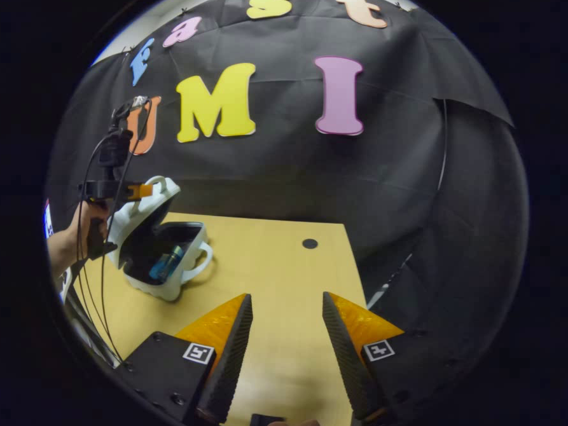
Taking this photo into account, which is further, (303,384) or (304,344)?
(304,344)

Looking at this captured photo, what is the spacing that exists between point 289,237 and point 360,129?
0.521 meters

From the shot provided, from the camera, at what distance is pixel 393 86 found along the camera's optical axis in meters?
0.554

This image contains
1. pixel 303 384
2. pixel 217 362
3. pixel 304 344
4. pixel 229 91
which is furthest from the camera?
pixel 229 91

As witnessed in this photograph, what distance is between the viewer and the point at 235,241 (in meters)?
0.735

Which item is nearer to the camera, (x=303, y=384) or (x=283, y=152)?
(x=303, y=384)

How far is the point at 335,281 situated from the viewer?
56.5cm

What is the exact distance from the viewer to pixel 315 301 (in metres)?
0.500

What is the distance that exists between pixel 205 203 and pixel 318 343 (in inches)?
29.65

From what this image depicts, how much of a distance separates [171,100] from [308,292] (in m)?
0.934

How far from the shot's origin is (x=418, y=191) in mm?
753

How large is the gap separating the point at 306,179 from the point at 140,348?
76.5cm

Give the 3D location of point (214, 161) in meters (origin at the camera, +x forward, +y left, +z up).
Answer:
(0.773, 0.271, 0.234)

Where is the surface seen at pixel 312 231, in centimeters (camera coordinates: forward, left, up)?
(81.3, -11.4, -7.9)

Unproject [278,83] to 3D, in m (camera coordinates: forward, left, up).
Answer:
(0.606, 0.018, 0.521)

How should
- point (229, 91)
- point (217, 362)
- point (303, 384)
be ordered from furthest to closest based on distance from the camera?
1. point (229, 91)
2. point (303, 384)
3. point (217, 362)

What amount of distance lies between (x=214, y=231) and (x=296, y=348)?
1.919 feet

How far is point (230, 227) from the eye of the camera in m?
0.818

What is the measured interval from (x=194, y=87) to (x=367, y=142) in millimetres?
702

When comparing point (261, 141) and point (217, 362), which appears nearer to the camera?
point (217, 362)

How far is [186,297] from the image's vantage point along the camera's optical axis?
484 mm

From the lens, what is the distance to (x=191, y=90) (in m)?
0.634

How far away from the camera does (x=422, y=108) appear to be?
22.82 inches
